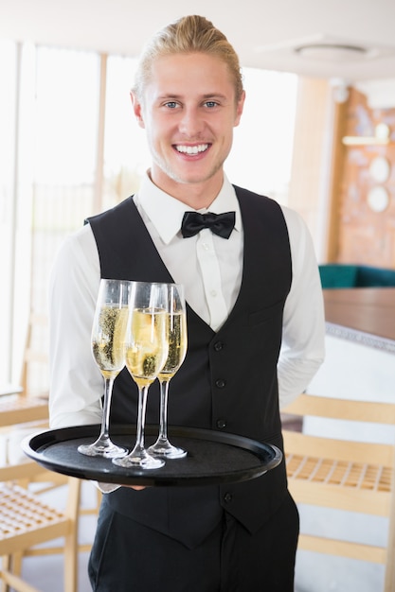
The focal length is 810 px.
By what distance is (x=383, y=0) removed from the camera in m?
5.14

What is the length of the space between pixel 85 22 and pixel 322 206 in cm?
383

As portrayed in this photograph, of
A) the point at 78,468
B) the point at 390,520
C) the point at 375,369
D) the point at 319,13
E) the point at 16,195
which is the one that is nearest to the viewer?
the point at 78,468

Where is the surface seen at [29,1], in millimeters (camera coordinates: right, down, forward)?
(-1101, -1938, 5309)

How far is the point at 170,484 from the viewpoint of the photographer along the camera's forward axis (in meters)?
1.11

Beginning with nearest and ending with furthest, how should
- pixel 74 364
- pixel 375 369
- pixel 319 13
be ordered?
pixel 74 364, pixel 375 369, pixel 319 13

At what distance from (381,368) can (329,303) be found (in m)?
0.89

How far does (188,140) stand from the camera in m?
1.49

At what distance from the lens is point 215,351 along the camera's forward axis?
1.52m

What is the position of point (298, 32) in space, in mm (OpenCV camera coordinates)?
(781, -2034, 6230)

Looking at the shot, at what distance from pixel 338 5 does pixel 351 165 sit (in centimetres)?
371

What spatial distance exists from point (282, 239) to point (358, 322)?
182cm

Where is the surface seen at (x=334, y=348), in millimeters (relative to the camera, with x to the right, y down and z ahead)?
(584, 223, 3436)

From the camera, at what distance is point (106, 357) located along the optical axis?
1.23 metres

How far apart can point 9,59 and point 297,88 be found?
3.09 m

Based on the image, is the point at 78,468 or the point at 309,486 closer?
the point at 78,468

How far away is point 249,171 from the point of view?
792 cm

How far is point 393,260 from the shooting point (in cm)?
845

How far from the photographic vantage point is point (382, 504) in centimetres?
217

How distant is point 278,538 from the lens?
1631mm

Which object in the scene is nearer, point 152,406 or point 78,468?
point 78,468

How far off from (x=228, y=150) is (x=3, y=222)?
5.50 metres

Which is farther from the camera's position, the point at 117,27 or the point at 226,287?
the point at 117,27
